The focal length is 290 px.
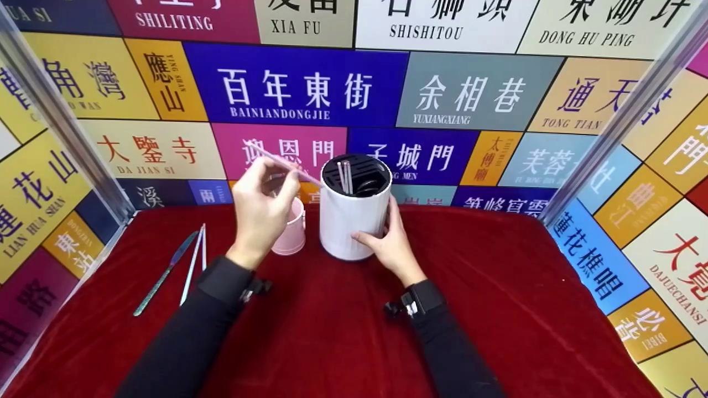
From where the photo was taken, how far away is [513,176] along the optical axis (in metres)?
0.773

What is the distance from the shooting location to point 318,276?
2.194 feet

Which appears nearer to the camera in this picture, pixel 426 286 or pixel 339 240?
pixel 426 286

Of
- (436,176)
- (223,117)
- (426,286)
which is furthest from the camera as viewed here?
(436,176)

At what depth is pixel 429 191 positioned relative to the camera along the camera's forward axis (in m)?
0.811

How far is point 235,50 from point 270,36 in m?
0.075

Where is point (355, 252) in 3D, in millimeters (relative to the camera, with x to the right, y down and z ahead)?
(20, 110, 660)

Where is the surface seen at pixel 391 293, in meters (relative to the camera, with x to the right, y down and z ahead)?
(0.097, 0.198, 0.640)

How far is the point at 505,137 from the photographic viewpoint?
2.279 ft

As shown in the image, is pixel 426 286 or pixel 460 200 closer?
pixel 426 286

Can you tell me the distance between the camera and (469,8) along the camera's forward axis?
19.44 inches

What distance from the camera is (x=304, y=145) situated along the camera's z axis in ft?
2.291

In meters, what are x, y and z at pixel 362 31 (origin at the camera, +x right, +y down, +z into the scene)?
(0.027, -0.303, 0.512)

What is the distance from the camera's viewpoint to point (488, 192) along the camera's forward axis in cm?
81.9

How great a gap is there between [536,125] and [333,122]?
46.8 centimetres

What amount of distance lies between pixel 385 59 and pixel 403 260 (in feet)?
1.266

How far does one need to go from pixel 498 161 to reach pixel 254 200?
0.623 meters

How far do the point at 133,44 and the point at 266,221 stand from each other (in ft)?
1.422

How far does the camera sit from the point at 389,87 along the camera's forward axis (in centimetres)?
59.4

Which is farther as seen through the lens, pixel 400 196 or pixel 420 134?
pixel 400 196

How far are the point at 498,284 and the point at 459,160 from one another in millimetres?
309

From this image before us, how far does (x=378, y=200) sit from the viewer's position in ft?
1.887

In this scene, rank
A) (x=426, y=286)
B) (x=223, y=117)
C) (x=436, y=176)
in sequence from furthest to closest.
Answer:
(x=436, y=176) → (x=223, y=117) → (x=426, y=286)
